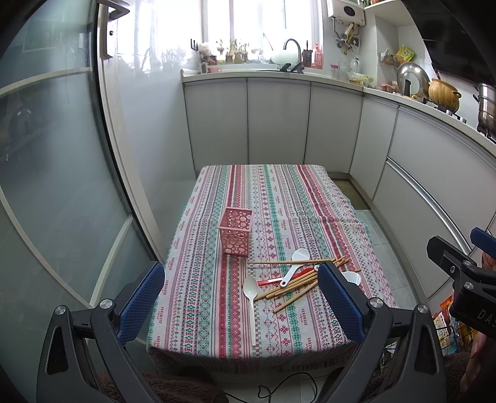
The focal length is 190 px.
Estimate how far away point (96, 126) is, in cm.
27.2
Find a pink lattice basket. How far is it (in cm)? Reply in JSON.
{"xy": [233, 240], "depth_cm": 45.6}
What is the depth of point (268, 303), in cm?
38.4
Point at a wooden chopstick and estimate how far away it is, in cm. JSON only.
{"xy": [307, 289], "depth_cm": 39.4}
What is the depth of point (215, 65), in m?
1.324
